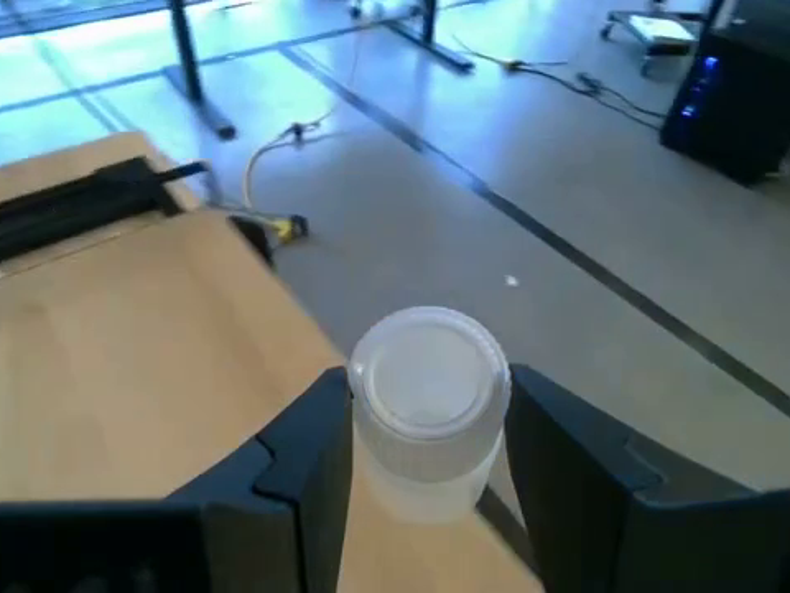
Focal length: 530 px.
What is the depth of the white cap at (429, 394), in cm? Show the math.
Physical span ≈ 3.3 cm
Edges: (429, 307), (429, 480)
Span in the image = 480 - 307 = 173 px
Distance from the camera = focal length · physical span / span in the image = 530 · 3.3 / 173 = 10.1 cm
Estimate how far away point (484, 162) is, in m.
2.34
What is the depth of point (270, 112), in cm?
256.2
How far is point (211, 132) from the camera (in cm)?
240.0
